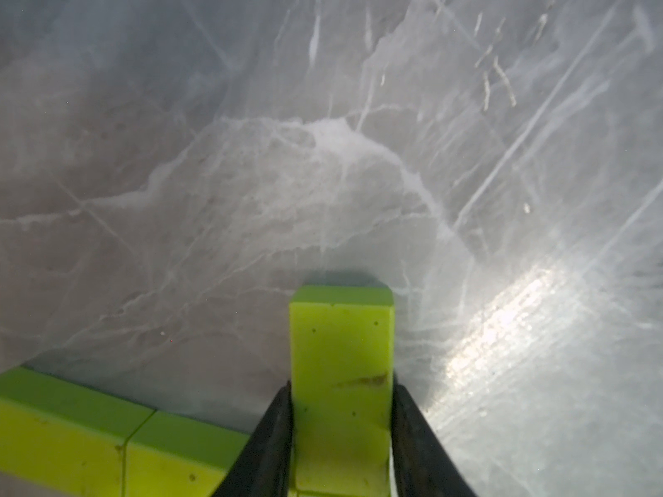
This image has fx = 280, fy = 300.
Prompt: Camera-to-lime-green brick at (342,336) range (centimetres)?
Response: 8.0

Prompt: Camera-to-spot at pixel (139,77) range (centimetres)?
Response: 8.8

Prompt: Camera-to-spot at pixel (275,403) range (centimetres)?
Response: 8.5

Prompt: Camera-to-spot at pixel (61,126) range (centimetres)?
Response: 9.5

